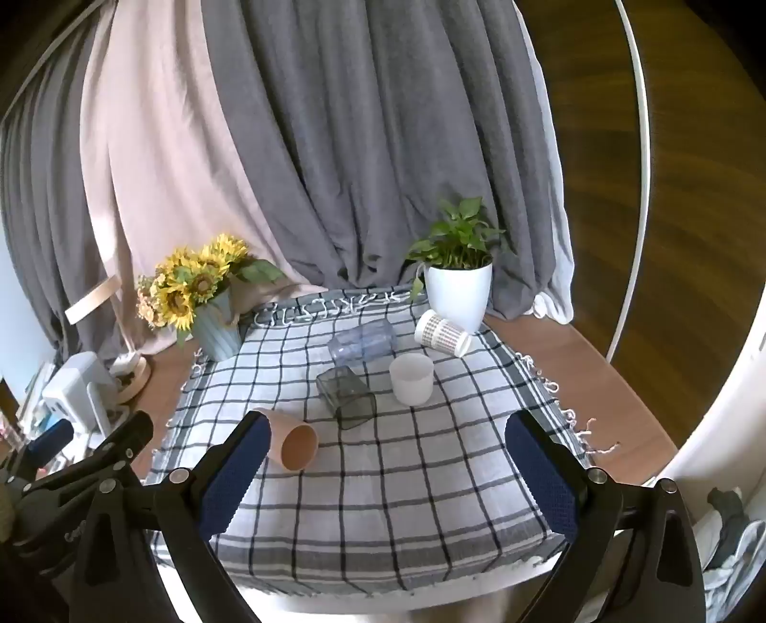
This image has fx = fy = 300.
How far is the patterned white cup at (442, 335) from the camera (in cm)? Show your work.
Physical size ~ 6.0 cm
Opposite edges: (434, 349), (451, 322)
Apparent size = sqrt((451 - 434)**2 + (349 - 322)**2) = 32 px
Depth = focal length * physical size / apparent size = 300 * 6.0 / 32 = 56.2 cm
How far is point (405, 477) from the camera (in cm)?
35.6
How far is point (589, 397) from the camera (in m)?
0.415
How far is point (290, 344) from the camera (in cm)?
64.9
